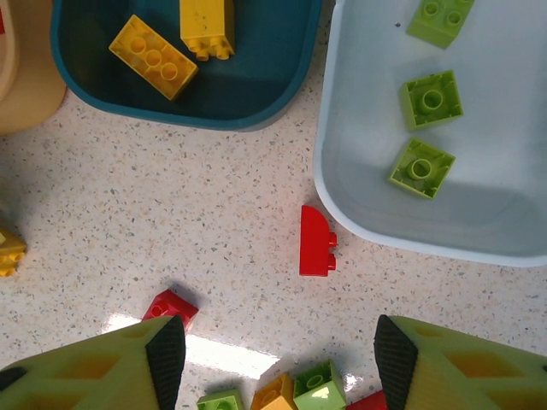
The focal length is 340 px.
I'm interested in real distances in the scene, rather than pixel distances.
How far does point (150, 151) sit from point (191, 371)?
0.180m

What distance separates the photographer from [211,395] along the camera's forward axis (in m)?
0.262

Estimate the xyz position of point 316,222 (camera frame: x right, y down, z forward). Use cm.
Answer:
(2.8, 0.9, 22.4)

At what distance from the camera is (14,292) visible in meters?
0.286

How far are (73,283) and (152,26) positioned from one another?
0.221 metres

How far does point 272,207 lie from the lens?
259 millimetres

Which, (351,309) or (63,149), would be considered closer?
(351,309)

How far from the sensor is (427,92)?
22.1 cm

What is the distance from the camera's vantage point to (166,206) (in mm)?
269

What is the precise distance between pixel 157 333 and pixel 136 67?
0.228 m

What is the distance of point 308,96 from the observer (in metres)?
0.254

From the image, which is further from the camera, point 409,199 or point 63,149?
point 63,149

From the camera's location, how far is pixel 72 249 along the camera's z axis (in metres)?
0.279

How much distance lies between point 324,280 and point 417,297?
0.070m

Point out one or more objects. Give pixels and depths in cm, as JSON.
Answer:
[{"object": "red brick", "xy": [314, 242], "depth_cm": 22.5}]

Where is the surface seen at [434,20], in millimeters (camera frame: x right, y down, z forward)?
(107, -126, 222)

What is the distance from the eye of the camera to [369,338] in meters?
0.252
